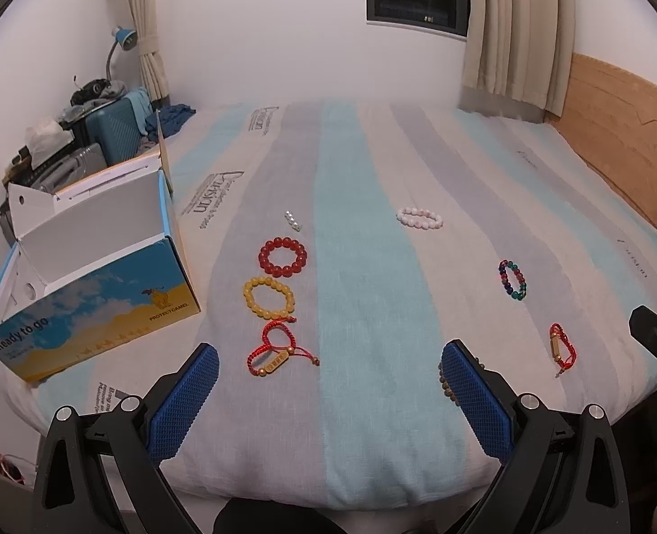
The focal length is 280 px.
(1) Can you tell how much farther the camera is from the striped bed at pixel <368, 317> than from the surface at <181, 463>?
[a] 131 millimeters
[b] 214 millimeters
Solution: a
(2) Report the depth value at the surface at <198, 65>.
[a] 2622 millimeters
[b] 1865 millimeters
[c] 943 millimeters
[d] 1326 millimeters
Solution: c
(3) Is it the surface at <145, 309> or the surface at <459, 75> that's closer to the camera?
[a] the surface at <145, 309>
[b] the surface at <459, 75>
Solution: a
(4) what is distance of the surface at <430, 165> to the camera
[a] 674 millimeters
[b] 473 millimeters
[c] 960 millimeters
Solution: a
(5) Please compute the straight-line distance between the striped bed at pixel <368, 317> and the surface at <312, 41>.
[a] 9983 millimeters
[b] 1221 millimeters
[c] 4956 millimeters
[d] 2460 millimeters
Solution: b
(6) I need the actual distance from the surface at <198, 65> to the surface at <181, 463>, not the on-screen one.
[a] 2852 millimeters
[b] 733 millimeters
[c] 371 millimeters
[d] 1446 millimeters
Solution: d
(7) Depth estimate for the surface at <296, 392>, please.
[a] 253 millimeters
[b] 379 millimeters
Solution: a
